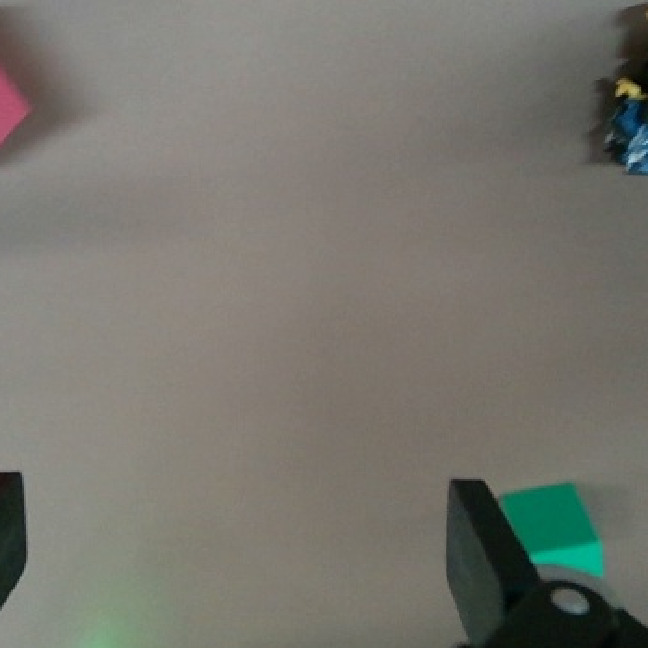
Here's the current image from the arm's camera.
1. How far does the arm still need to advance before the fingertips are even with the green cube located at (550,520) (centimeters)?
That'd be 29 cm.
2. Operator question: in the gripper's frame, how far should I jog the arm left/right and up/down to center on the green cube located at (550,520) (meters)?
It's 0.18 m right and 0.14 m down.
